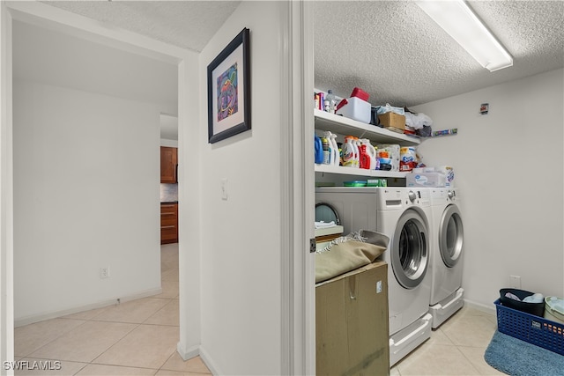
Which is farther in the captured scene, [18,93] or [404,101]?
[404,101]

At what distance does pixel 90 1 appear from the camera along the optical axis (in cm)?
130

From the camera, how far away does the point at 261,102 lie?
1194mm

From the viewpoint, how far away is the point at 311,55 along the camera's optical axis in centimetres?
108

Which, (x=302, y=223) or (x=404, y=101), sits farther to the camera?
(x=404, y=101)

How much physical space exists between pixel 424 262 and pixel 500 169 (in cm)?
130

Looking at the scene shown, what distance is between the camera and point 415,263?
6.50 feet

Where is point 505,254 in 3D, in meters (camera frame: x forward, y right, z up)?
(2.42, 2.08, -0.62)

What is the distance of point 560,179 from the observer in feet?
6.99

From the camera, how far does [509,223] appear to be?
2.39 m

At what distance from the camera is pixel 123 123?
2650 millimetres

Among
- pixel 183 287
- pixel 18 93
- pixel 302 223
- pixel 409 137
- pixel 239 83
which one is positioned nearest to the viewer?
pixel 302 223

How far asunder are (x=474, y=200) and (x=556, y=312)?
105cm

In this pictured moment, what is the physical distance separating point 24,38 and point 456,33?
8.76 feet

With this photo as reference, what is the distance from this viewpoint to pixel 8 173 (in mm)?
1225

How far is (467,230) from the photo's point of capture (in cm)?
264

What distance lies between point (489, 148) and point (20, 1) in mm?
3508

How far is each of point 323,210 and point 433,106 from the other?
1882 mm

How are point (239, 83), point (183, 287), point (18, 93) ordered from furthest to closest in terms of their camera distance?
point (18, 93) > point (183, 287) > point (239, 83)

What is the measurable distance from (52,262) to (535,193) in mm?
4297

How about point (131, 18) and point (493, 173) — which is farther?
point (493, 173)

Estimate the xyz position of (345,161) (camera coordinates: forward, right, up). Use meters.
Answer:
(2.21, 0.54, 0.23)

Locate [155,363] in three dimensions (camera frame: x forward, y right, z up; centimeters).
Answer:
(169, -82, -114)
